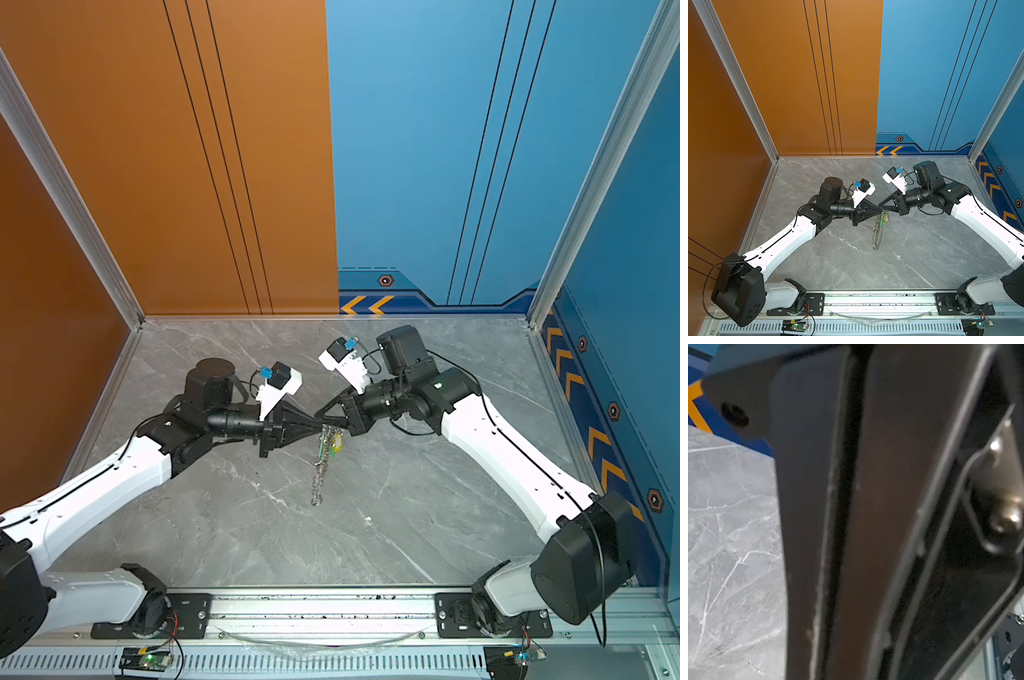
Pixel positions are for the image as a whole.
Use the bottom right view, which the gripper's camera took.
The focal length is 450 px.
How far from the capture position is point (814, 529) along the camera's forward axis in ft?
0.263

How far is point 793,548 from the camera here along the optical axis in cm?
8.2

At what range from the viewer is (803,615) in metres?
0.077

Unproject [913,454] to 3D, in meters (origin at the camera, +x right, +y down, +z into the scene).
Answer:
(0.009, -0.008, 0.075)

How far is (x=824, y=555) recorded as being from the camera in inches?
3.07

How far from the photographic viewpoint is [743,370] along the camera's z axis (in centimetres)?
10.5

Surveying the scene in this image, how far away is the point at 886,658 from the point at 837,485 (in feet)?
0.098

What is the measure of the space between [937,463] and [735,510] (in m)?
0.506

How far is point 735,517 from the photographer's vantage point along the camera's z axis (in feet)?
1.783

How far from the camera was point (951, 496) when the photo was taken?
7.7 cm

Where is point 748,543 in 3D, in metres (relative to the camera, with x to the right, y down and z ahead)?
(-0.124, 0.037, 0.516)

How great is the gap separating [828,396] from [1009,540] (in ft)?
0.167

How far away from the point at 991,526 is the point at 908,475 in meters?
0.039

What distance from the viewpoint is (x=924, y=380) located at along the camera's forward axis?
7.8 cm

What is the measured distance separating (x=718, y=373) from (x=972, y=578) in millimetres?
74

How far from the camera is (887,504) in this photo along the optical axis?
0.245 ft

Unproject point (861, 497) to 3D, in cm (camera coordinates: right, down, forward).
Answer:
(0.1, -0.2, 7.8)
